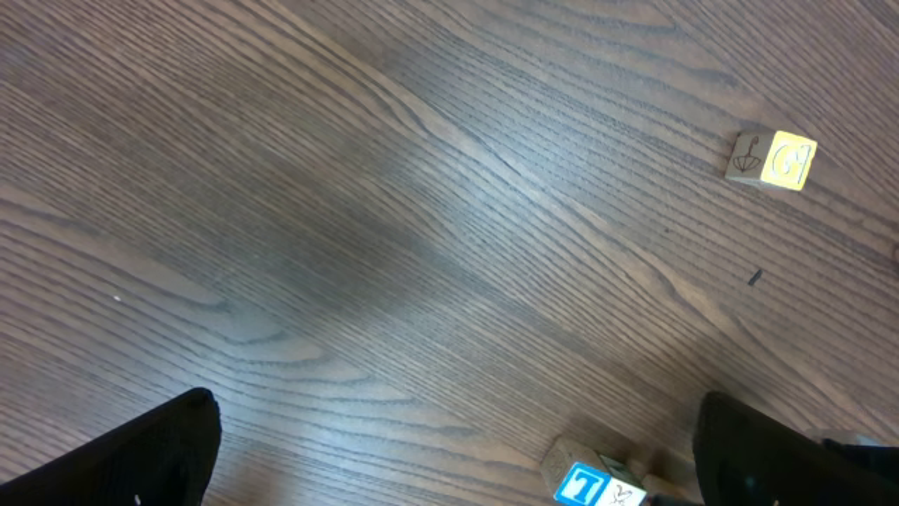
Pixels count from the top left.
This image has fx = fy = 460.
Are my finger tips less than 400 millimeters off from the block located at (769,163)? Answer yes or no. Yes
